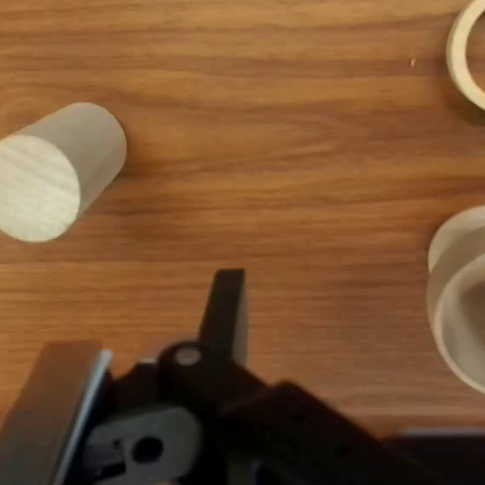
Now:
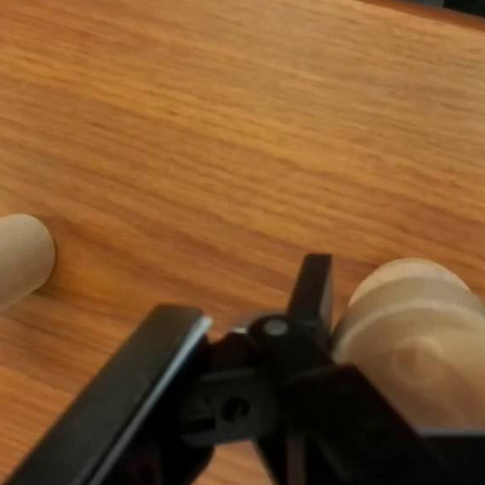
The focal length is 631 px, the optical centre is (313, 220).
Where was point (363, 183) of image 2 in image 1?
out of view
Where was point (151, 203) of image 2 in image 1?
[200, 40]
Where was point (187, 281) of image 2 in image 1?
[266, 107]
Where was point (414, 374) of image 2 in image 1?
moved
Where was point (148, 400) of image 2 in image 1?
on the gripper
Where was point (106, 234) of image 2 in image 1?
[166, 91]
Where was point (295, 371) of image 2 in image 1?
on the gripper
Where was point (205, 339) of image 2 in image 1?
on the gripper
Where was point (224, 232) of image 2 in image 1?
[286, 41]
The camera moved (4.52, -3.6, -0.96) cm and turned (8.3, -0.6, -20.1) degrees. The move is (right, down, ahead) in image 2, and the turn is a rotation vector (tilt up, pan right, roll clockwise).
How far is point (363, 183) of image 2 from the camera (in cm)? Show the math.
Same point in image 1: out of view, so can't triangulate
Depth by eye: about 23.9 cm
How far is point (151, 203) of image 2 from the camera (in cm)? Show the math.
Same point in image 1: (200, 40)
Lens distortion: small
Corrected for the turn = (200, 40) rotated by (-8.3, 0.6, 20.1) degrees = (261, 109)
Disparity in x = 261 - 151 = 110 px
Pixels from centre = 261 - 313 = -52 px
Depth = (focal length * move right - pixels from centre * move ahead) / disparity = (631 * 4.52 - (-52) * (-0.96)) / 110 = (2852.12 - 49.92) / 110 = 2802.2 / 110 = 25.5 cm
